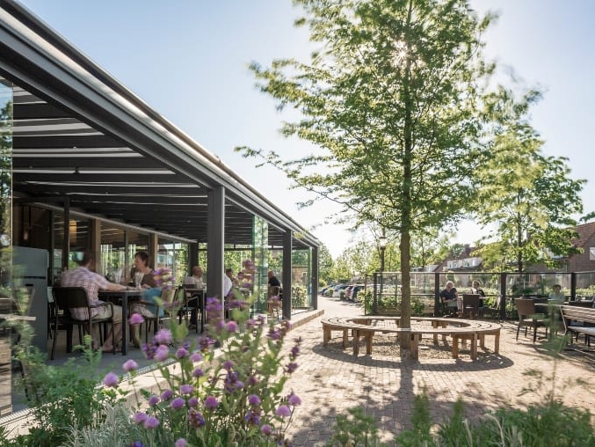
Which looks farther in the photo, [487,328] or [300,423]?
[487,328]

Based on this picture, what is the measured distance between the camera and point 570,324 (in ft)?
34.0

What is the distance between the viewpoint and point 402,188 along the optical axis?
8527 mm

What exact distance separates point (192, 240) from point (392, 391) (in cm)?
1909

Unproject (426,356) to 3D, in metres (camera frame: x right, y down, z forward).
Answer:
(2.25, 2.32, 9.31)

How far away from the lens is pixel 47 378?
3.16 meters

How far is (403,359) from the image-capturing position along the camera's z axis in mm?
8840

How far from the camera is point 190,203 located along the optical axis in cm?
1225

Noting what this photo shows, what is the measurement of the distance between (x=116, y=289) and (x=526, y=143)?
6830 millimetres

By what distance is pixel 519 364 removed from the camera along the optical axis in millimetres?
8492

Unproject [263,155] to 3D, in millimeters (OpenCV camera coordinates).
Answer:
(-677, -1343, 10486)

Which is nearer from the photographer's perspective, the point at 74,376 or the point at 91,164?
the point at 74,376

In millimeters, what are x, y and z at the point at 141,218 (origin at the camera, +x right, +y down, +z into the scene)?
(-4776, -148, 16277)

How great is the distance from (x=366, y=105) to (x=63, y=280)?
5.30 m

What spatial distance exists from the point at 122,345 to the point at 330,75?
567cm

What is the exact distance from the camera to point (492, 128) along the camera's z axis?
8926 millimetres

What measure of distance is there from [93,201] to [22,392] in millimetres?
9912

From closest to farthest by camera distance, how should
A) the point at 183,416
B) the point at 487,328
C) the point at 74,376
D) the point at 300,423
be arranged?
the point at 183,416 → the point at 74,376 → the point at 300,423 → the point at 487,328

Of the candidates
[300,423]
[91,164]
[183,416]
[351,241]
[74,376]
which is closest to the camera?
[183,416]

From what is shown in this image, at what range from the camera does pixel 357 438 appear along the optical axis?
2.74m

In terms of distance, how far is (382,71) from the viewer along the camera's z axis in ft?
28.6

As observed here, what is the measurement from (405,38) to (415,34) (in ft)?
0.60

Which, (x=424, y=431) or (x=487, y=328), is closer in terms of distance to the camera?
(x=424, y=431)
